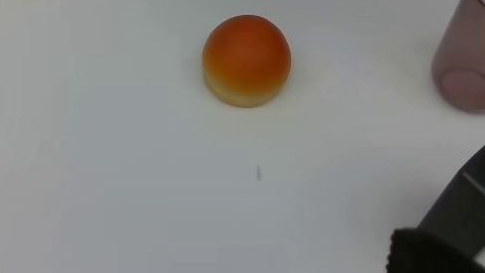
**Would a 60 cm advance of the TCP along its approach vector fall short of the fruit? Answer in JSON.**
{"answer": false}

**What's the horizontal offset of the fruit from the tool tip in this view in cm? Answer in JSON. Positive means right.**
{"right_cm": 5.0}

